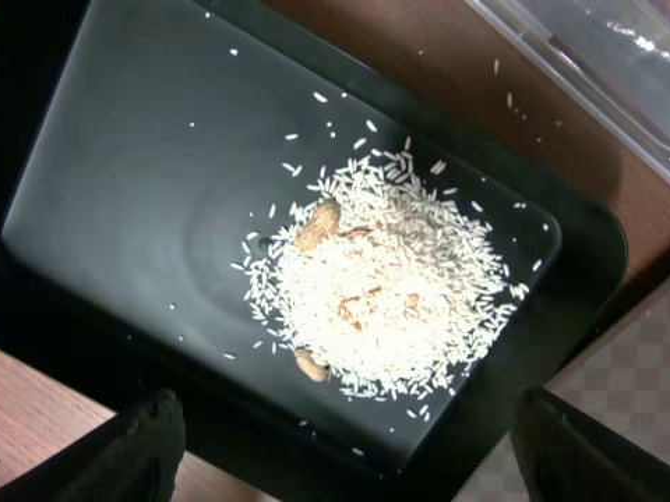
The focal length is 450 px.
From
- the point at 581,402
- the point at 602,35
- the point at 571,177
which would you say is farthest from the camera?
the point at 581,402

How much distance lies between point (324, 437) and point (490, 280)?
123 mm

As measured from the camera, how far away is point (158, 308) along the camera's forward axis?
239mm

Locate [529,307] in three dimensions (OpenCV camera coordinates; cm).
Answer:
(9.5, 2.8, 22.0)

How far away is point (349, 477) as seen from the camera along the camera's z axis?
24.3cm

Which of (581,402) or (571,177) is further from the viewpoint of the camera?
(581,402)

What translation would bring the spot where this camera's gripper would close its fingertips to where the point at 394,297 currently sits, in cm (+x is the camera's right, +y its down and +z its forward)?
(2.8, -1.1, 12.3)

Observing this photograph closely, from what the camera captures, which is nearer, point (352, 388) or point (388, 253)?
point (388, 253)

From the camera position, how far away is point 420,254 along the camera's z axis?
215 mm

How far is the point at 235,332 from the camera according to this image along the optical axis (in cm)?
23.8

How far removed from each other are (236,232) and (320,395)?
0.10 metres

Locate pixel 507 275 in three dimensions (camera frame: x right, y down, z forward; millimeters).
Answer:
(84, 12, 219)

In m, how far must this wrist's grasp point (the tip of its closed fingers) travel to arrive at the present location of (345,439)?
0.17

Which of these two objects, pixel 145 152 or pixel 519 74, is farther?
pixel 145 152

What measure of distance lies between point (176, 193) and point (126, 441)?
0.17 m

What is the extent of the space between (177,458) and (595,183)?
206 millimetres

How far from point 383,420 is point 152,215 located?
16.0cm

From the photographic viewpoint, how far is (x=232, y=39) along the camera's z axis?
0.21 metres

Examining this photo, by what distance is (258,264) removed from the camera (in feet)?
0.75

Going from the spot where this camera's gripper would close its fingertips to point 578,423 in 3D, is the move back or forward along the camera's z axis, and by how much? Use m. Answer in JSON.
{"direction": "back", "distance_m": 0.022}

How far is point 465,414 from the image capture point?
0.23 meters

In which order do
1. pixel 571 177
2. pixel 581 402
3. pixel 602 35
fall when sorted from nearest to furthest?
pixel 602 35
pixel 571 177
pixel 581 402

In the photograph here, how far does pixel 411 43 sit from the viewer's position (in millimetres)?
203

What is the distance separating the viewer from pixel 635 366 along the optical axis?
8.79 inches

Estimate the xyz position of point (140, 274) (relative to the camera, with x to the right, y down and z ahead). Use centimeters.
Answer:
(-10.1, 1.2, 23.6)

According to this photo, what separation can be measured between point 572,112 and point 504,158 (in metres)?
0.05

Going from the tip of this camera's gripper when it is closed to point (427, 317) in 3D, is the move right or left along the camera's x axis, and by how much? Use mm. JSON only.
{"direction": "right", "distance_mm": 45}
